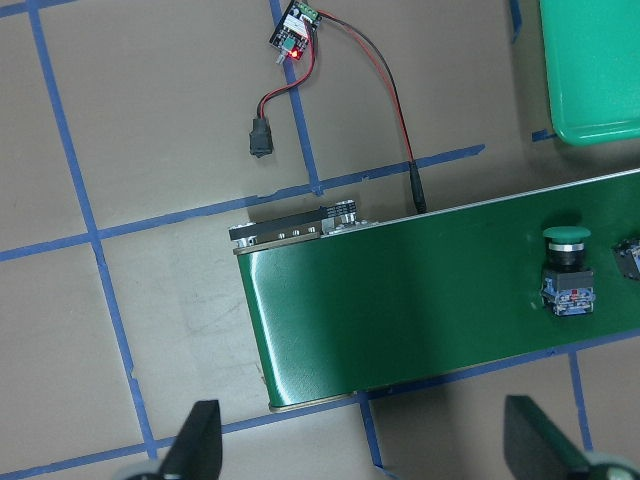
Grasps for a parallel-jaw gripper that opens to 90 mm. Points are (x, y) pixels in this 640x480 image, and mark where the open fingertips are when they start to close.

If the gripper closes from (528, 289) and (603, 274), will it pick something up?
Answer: Yes

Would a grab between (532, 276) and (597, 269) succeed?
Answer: Yes

